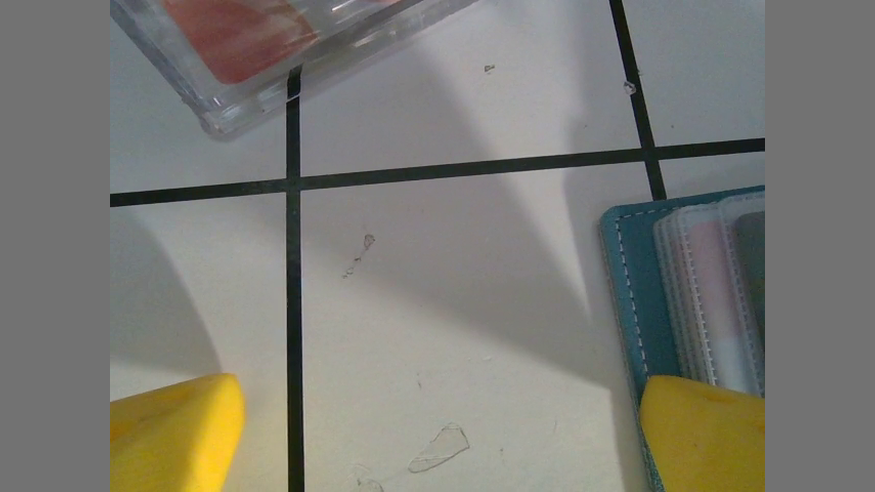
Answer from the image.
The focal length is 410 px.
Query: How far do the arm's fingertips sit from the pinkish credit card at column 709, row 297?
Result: around 0.066 m
